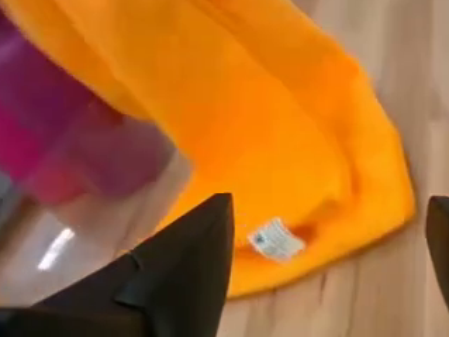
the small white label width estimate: 22 millimetres
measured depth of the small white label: 228 millimetres
